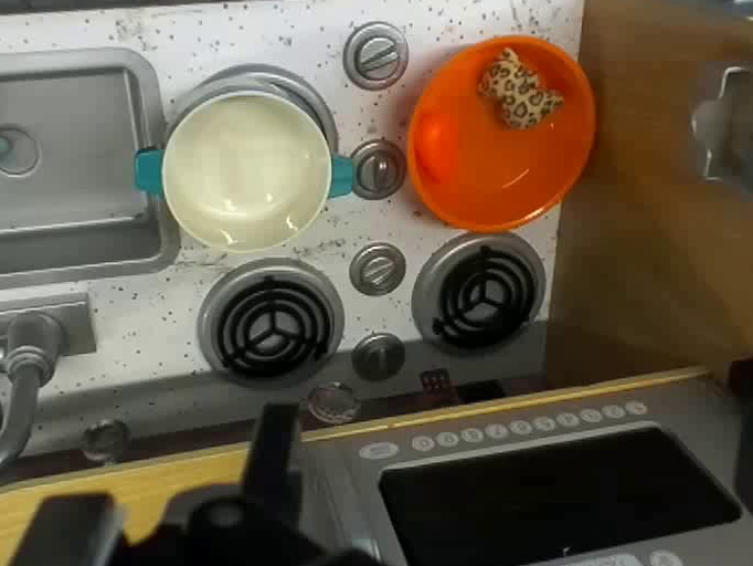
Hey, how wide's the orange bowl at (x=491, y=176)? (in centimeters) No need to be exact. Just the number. 16
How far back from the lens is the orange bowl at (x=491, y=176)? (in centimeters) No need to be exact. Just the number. 71
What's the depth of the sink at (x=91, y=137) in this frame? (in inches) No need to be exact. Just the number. 27
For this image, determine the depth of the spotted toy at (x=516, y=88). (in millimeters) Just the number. 665
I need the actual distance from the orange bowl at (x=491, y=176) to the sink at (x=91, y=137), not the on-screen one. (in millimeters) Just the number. 342
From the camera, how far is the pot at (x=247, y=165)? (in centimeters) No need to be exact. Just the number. 64
